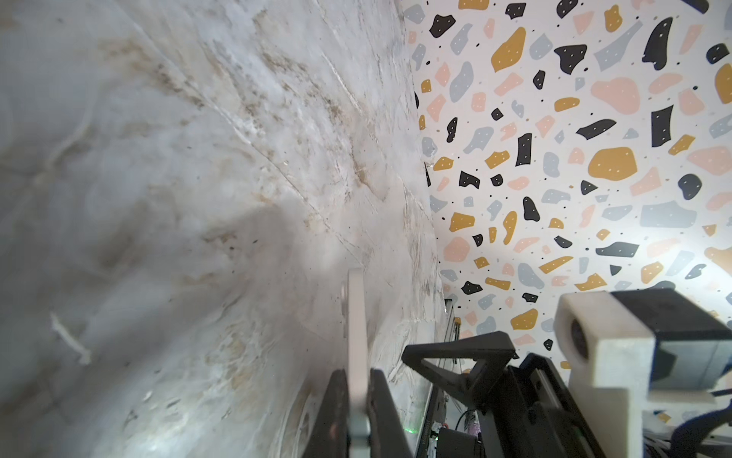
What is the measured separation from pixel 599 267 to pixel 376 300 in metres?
0.50

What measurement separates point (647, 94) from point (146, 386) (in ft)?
2.13

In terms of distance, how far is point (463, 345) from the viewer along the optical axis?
0.628 feet

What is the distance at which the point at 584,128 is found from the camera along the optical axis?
434 millimetres

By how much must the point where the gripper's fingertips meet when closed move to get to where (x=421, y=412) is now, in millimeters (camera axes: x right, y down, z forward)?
(85, 172, 266)

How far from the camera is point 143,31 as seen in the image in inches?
3.95

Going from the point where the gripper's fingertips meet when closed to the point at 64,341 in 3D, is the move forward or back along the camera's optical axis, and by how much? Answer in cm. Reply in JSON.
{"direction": "back", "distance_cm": 1.7}

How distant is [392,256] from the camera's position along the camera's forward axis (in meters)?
0.31

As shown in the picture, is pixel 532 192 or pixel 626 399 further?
pixel 532 192

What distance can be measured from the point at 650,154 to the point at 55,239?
66.5 cm

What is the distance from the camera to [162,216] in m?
0.10

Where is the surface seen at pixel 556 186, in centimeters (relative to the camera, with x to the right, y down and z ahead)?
(36.2, -9.4, 47.6)

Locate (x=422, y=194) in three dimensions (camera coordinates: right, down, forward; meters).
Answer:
(0.110, -0.076, 0.457)

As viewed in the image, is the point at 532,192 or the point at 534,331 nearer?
the point at 532,192

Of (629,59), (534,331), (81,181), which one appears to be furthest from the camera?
(534,331)

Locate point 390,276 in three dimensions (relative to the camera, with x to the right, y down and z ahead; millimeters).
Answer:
(34, 39, 299)

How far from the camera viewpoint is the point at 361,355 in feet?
0.29

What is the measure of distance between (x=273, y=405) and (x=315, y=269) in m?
0.08

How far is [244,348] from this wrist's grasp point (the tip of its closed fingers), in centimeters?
6.7

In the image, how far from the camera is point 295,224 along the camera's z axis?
0.17 m

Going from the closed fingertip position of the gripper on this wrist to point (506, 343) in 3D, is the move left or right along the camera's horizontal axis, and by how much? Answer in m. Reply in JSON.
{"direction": "right", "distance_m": 0.108}

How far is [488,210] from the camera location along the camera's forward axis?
0.53m

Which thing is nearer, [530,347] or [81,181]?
[81,181]

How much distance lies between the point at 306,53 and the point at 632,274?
643mm

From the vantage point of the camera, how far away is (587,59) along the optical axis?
405 mm

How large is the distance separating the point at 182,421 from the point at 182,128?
0.369 feet

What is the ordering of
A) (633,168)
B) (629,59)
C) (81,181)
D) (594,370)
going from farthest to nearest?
(633,168) → (629,59) → (594,370) → (81,181)
